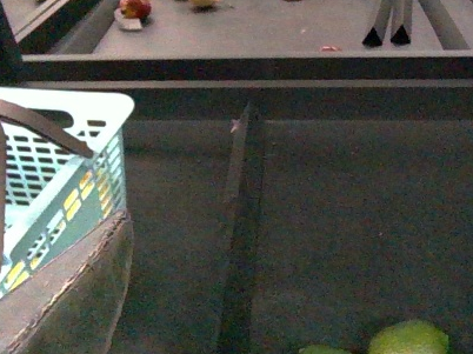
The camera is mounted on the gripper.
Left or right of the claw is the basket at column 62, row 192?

Left.

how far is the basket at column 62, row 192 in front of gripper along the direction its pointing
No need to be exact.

Approx. 274 mm.

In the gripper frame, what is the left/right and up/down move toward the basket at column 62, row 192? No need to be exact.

Left: 221 mm, down: 207 mm.

